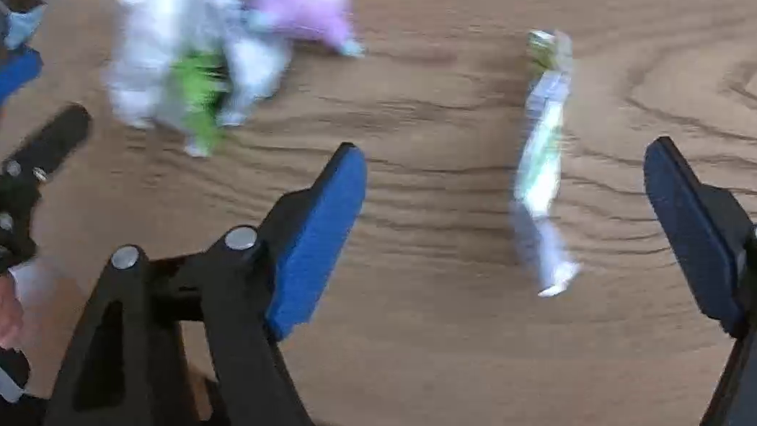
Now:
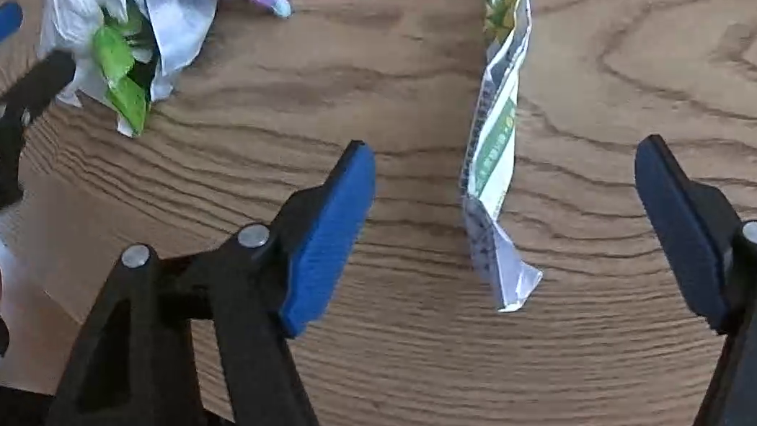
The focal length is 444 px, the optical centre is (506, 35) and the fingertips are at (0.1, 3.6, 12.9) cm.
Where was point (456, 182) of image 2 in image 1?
[505, 194]
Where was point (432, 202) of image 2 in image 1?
[485, 210]
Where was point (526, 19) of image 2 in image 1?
[563, 61]
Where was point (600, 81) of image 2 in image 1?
[625, 111]
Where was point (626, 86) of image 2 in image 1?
[647, 115]
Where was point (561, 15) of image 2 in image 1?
[592, 58]
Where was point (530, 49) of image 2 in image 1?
[568, 86]
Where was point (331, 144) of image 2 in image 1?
[394, 164]
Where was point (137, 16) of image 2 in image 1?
[215, 51]
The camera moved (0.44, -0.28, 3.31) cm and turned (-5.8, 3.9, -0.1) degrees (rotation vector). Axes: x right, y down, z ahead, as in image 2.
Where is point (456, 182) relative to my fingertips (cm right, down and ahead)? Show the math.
Same point in image 1: (505, 194)
Lens distortion: small
Corrected for the turn = (505, 194) rotated by (5.8, -3.9, 0.1) degrees = (475, 145)
Shift in y = 145 - 182 = -37 px
Pixels from centre = 145 - 35 = 110 px
Depth = (focal length * move down - pixels from centre * move ahead) / shift = (444 * (-0.28) - 110 * 3.31) / (-37) = (-124.32 - 364.1) / (-37) = -488.42 / (-37) = 13.2 cm
Right of the camera: about -1.5 cm
Down from the camera: about 4.6 cm
Offset = (right, down, depth) - fingertips = (-1.5, 4.6, 13.2) - (0.1, 3.6, 12.9) = (-1.6, 1.0, 0.3) cm
If I closed now, would that point be between the fingertips? yes
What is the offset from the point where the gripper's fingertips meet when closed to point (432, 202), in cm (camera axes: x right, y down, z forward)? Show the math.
Same point in image 1: (485, 210)
Lens distortion: small
Corrected for the turn = (485, 210) rotated by (5.8, -3.9, 0.1) degrees = (456, 161)
Shift in y = 161 - 202 = -41 px
Pixels from centre = 161 - 35 = 126 px
Depth = (focal length * move down - pixels from centre * move ahead) / shift = (444 * (-0.28) - 126 * 3.31) / (-41) = (-124.32 - 417.06) / (-41) = -541.38 / (-41) = 13.2 cm
Right of the camera: about -2.3 cm
Down from the camera: about 5.3 cm
Offset = (right, down, depth) - fingertips = (-2.3, 5.3, 13.2) - (0.1, 3.6, 12.9) = (-2.4, 1.7, 0.3) cm
If I closed now, would that point be between the fingertips? maybe
